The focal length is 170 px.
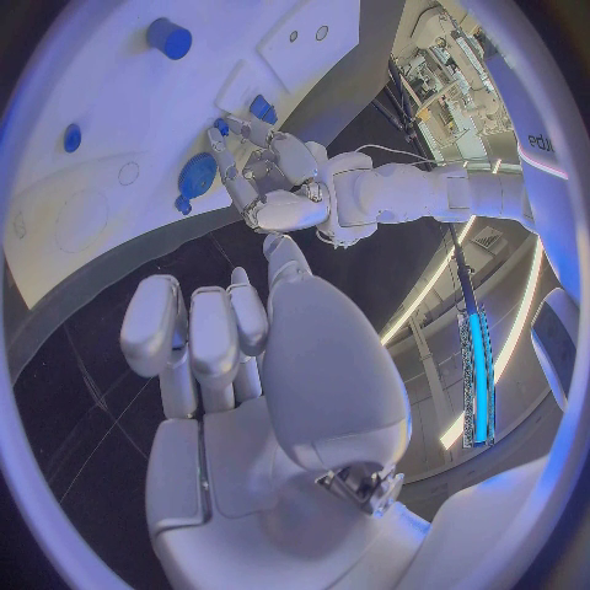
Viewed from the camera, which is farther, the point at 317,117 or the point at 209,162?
the point at 317,117

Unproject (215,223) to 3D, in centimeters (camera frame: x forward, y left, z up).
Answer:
(37.9, 18.5, 14.4)

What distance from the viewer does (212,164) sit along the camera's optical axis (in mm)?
190

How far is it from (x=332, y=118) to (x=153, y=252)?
0.542 metres

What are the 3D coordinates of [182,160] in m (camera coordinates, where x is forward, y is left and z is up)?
(0.154, 0.132, 0.133)

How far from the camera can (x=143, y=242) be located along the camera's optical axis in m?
0.191

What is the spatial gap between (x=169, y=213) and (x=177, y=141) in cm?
10.3

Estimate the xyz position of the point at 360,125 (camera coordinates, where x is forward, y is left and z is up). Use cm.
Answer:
(51.3, -29.8, 56.1)

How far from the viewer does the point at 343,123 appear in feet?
1.542

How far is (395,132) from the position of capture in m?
0.478

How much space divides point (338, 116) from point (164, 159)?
51.3cm

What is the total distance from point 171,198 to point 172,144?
7.7cm

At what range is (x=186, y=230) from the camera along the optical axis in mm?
285

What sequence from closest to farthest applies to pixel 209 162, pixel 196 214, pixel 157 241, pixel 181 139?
pixel 181 139 → pixel 209 162 → pixel 157 241 → pixel 196 214

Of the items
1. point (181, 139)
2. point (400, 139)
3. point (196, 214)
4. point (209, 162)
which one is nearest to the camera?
point (181, 139)

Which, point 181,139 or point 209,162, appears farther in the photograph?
point 209,162

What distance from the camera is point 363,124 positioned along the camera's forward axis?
1.664 feet

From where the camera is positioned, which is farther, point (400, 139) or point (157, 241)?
point (400, 139)

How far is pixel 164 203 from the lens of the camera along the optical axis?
0.589ft

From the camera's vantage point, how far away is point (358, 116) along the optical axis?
0.496 metres

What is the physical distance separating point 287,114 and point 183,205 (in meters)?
0.225

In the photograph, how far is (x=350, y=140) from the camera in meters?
0.553

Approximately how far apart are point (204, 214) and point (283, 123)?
0.216 m
